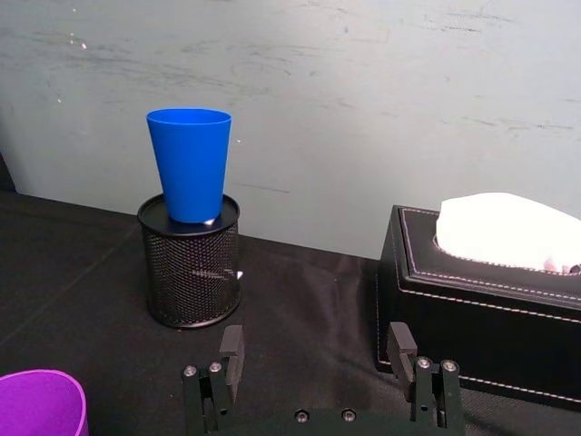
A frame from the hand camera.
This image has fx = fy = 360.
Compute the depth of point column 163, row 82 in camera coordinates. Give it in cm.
67.6 cm.

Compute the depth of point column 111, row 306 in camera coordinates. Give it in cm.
32.8 cm.

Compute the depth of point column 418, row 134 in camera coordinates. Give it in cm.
60.8 cm.

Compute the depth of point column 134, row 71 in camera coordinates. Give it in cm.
68.2 cm.

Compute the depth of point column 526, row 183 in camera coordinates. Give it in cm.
60.1 cm.

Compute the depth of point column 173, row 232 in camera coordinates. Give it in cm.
26.6 cm.

